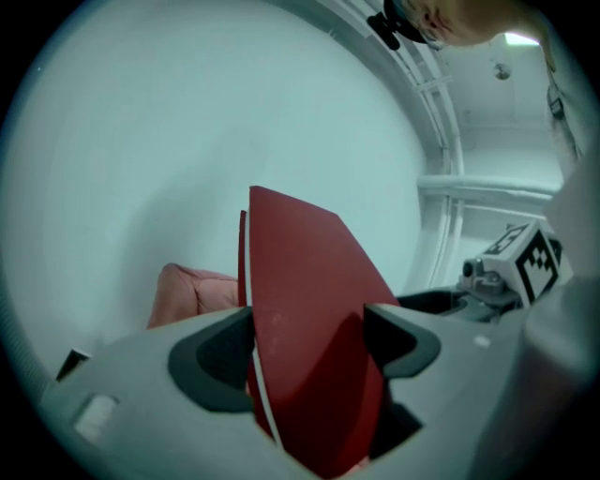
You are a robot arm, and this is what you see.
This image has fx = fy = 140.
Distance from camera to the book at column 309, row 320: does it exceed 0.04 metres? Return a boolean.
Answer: True
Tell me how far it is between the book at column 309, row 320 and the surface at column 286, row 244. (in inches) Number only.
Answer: 2.6
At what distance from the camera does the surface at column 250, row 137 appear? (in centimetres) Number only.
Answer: 48.4
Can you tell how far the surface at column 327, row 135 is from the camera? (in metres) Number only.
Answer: 0.667
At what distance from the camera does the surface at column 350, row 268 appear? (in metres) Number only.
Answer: 0.138
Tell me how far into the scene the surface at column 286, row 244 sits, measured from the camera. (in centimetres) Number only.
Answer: 12.4
